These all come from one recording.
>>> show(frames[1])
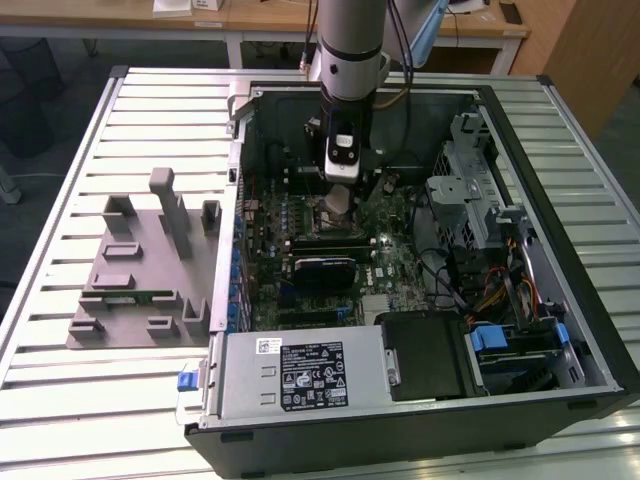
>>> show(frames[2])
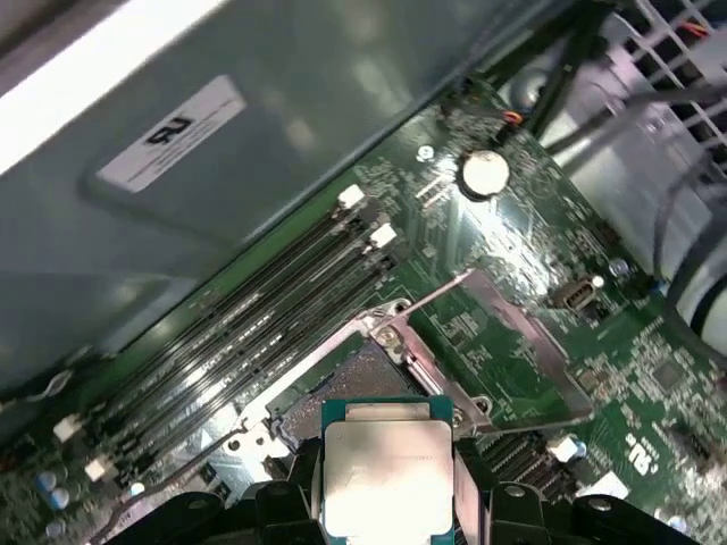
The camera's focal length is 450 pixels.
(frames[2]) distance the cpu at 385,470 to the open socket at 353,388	5 centimeters
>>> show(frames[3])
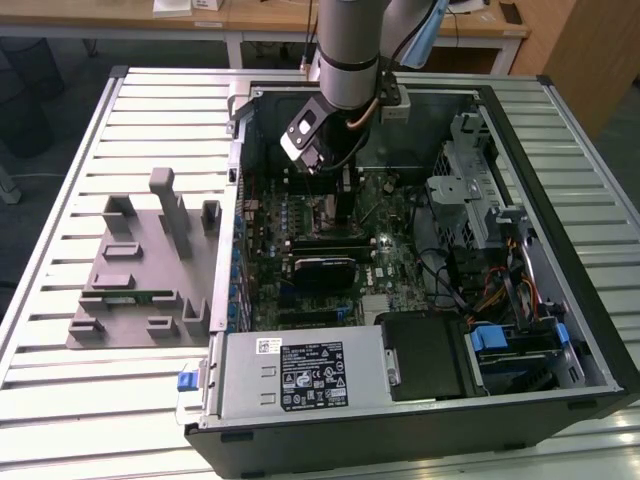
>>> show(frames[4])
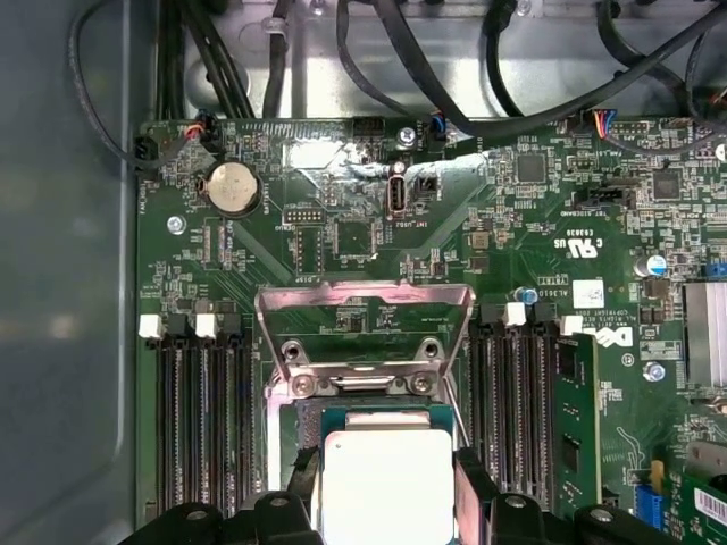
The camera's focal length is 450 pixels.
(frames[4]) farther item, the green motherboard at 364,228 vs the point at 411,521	the green motherboard at 364,228
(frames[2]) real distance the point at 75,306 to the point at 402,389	13 centimeters
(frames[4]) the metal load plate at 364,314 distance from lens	18 centimeters
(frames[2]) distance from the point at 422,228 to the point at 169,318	12 centimeters
